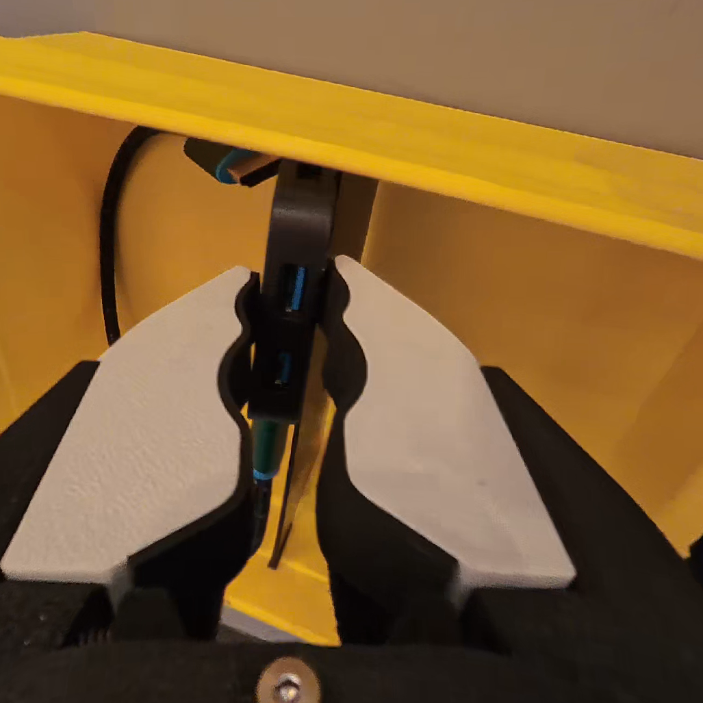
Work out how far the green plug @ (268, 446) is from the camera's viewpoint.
about 139 mm

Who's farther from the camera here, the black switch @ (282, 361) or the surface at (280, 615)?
the surface at (280, 615)

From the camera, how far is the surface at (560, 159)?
about 144 mm

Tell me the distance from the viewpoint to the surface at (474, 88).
about 190 mm

